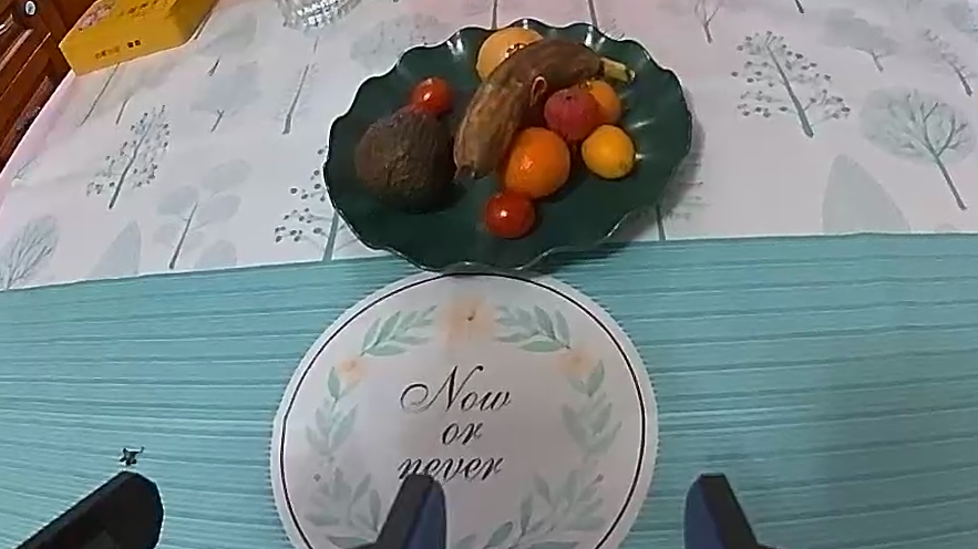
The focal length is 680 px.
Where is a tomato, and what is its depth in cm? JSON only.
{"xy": [511, 215], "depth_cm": 38.9}
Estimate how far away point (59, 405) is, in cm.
37.0
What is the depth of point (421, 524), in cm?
10.9
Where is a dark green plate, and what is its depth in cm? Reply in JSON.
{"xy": [650, 172], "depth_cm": 40.7}
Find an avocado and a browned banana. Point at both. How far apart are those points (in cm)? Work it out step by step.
Avocado: pixel (400, 157), depth ≈ 37.9 cm
Browned banana: pixel (506, 95), depth ≈ 38.2 cm
Difference in the image plane ≈ 7.2 cm
Depth difference = 38.2 - 37.9 = 0.3 cm
Distance = sqrt(difference in the image plane^2 + depth difference^2) = sqrt(7.2^2 + 0.3^2) = 7.2 cm
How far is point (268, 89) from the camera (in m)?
0.532
